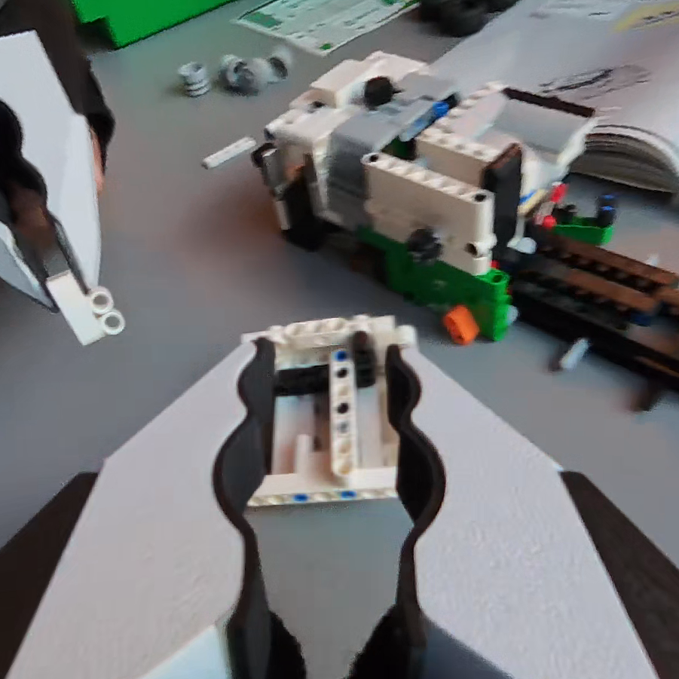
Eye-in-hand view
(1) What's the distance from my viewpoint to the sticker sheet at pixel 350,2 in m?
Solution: about 0.510 m
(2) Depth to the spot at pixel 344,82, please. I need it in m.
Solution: about 0.268 m
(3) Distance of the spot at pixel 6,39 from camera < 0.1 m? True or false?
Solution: false
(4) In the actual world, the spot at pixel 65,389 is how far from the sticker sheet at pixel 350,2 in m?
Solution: about 0.392 m
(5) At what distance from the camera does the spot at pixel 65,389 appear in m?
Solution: about 0.268 m
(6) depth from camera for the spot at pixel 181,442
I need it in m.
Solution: about 0.099 m
